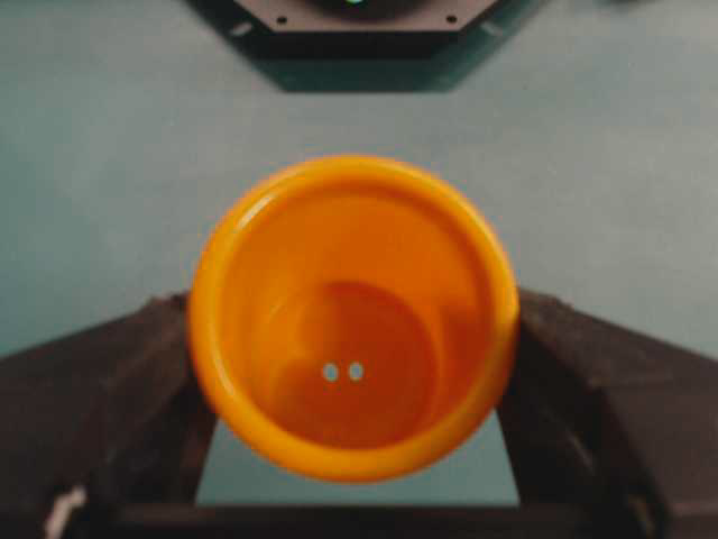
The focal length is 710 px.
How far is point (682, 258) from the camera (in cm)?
29.2
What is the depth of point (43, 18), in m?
0.373
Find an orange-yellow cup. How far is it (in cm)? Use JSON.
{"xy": [355, 298], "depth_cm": 15.6}
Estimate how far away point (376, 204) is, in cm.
13.8
